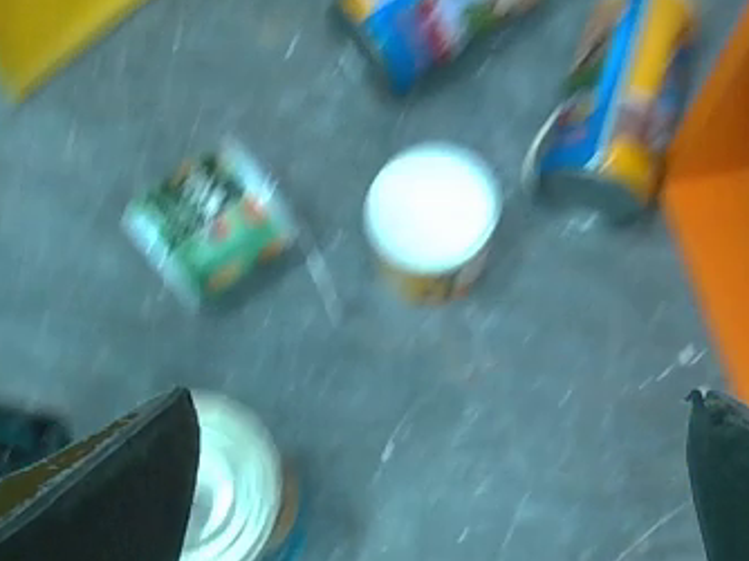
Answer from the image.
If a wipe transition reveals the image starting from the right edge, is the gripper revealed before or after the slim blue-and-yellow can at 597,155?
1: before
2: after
2
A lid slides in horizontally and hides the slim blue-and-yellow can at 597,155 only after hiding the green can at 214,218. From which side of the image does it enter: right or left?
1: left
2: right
1
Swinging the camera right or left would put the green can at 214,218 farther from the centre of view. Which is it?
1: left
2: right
2
